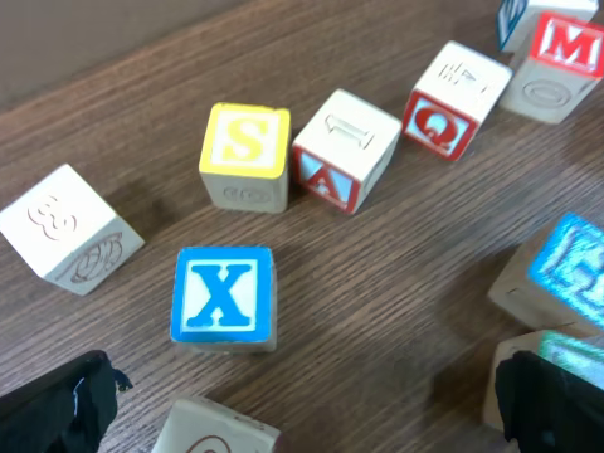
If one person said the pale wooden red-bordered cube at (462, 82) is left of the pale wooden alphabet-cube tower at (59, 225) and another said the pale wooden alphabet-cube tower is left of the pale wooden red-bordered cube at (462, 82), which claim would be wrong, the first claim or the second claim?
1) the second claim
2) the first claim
2
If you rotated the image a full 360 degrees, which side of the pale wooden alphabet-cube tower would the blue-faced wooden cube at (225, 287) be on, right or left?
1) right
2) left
1
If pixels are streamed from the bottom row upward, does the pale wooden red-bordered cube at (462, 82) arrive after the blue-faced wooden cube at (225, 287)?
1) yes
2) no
1
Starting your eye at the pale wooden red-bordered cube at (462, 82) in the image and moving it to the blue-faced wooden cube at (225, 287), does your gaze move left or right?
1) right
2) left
2
